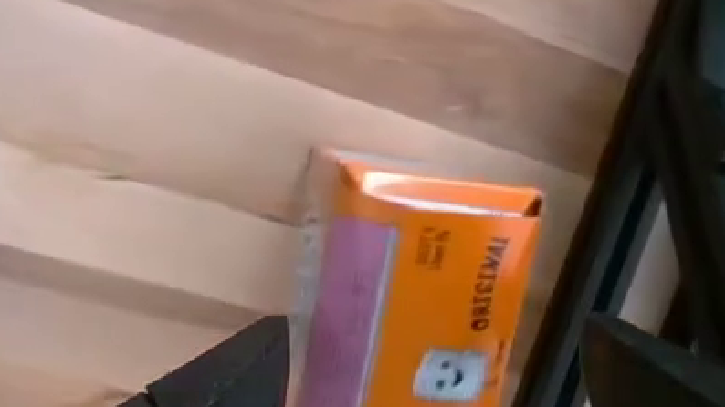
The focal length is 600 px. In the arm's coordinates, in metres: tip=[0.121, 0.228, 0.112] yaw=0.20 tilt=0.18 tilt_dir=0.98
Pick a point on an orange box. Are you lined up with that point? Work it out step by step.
Orange box: pixel (430, 238)
Going straight down, the gripper lands at: (441, 333)
Error right in the picture ≈ -0.003 m
Error up in the picture ≈ 0.018 m
Picture right, in the arm's axes = (cos(yaw), sin(yaw)) = (cos(0.20), sin(0.20)) = (0.980, 0.199)
Picture up, in the arm's axes = (-sin(yaw), cos(yaw)) = (-0.199, 0.980)
Move = error right · picture right + error up · picture up = -0.003 · (0.980, 0.199) + 0.018 · (-0.199, 0.980) = (-0.007, 0.017) m
Target = tip + move = (0.121, 0.228) + (-0.007, 0.017) = (0.114, 0.245) m
Length of the move = √((-0.007)² + 0.017²) = 0.018 m
Lined up (within 0.02 m)? 0.018 < 0.02, so yes
